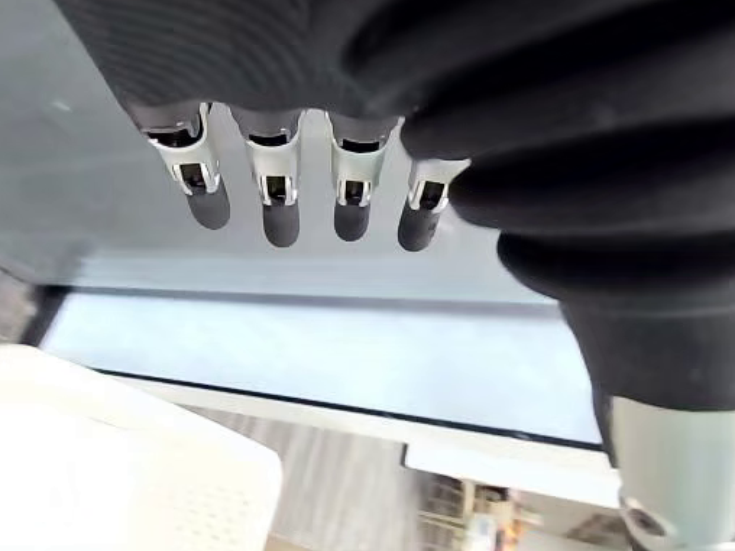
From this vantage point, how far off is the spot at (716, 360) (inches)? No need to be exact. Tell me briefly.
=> Roughly 3 inches.
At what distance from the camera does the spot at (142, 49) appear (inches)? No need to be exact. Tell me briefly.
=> I'd say 3 inches.
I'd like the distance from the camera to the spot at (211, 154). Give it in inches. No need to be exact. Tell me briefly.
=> Roughly 6 inches from the viewpoint.
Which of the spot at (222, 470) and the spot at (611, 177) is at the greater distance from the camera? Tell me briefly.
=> It would be the spot at (222, 470).
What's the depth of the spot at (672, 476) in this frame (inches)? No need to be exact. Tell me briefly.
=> Estimated at 4 inches.
